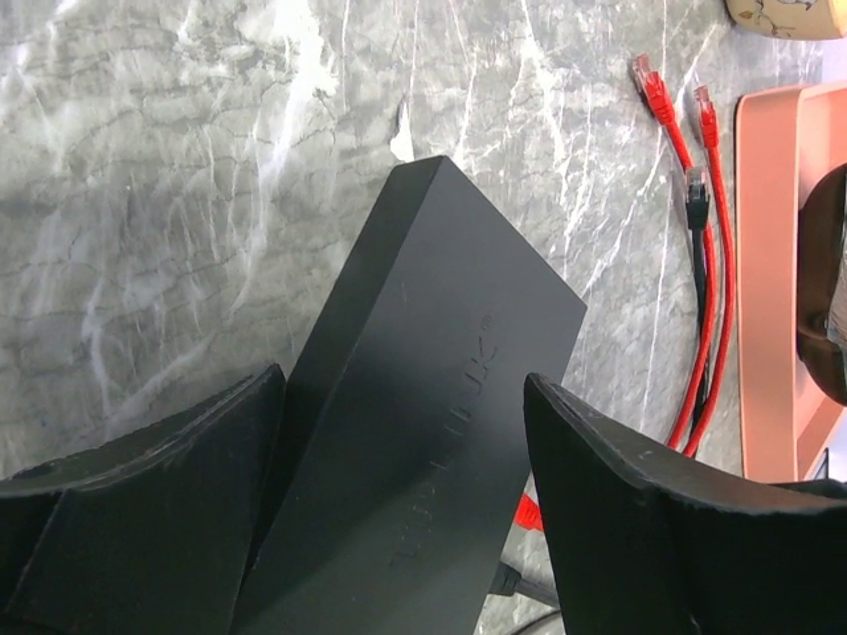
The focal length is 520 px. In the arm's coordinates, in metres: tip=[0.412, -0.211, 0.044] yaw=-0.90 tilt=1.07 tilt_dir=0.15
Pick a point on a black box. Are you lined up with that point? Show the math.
Black box: pixel (404, 439)
Where the gripper would land, going straight down: (398, 381)
Error right in the picture ~ 0.004 m
Error up in the picture ~ -0.018 m
Picture right, in the arm's axes = (cos(yaw), sin(yaw)) = (cos(-0.90), sin(-0.90)) = (0.622, -0.783)
Picture up, in the arm's axes = (-sin(yaw), cos(yaw)) = (0.783, 0.622)
Move = error right * picture right + error up * picture up = 0.004 * (0.622, -0.783) + (-0.018) * (0.783, 0.622) = (-0.012, -0.014) m
New position = tip + move = (0.412, -0.211) + (-0.012, -0.014) = (0.400, -0.225) m
Length of the move = sqrt((-0.012)**2 + (-0.014)**2) = 0.018 m
Lined up (within 0.02 m)? 0.018 < 0.02, so yes
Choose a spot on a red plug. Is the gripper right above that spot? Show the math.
Red plug: pixel (527, 516)
Where the gripper would land, going straight down: (398, 381)
Error right in the picture ~ 0.094 m
Error up in the picture ~ -0.070 m
Picture right, in the arm's axes = (cos(yaw), sin(yaw)) = (cos(-0.90), sin(-0.90)) = (0.622, -0.783)
Picture up, in the arm's axes = (-sin(yaw), cos(yaw)) = (0.783, 0.622)
Move = error right * picture right + error up * picture up = 0.094 * (0.622, -0.783) + (-0.070) * (0.783, 0.622) = (0.004, -0.117) m
New position = tip + move = (0.412, -0.211) + (0.004, -0.117) = (0.416, -0.328) m
Length of the move = sqrt(0.004**2 + (-0.117)**2) = 0.117 m
Lined up (within 0.02 m)? 0.117 >= 0.02, so no
